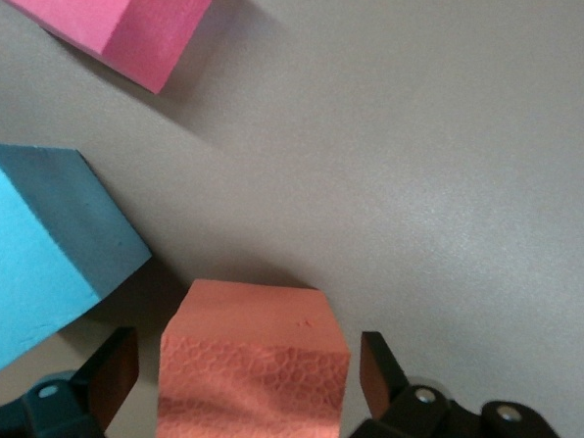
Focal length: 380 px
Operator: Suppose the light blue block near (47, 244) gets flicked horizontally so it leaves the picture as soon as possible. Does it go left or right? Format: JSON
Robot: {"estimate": "left"}
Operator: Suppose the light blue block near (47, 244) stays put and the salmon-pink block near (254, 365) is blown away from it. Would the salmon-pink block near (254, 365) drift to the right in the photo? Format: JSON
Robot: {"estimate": "yes"}
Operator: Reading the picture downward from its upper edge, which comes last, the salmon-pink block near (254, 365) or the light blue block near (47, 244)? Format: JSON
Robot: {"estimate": "the salmon-pink block"}
